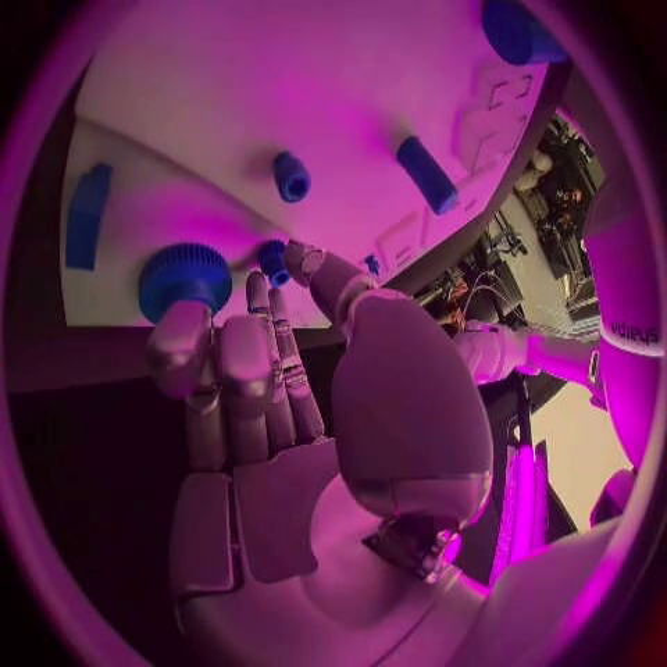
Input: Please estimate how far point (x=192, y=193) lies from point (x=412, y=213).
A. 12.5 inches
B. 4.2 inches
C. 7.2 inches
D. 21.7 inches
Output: C. 7.2 inches
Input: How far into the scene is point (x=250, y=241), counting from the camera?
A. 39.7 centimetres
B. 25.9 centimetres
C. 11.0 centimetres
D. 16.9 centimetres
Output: C. 11.0 centimetres
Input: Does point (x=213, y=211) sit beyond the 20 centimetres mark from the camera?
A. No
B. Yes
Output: A. No
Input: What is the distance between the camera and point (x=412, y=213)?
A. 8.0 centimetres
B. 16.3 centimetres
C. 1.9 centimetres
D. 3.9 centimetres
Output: B. 16.3 centimetres
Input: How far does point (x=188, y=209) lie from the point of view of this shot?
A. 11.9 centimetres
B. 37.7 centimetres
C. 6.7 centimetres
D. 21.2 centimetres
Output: C. 6.7 centimetres
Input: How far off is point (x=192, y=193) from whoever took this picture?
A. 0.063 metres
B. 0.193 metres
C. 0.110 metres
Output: A. 0.063 metres
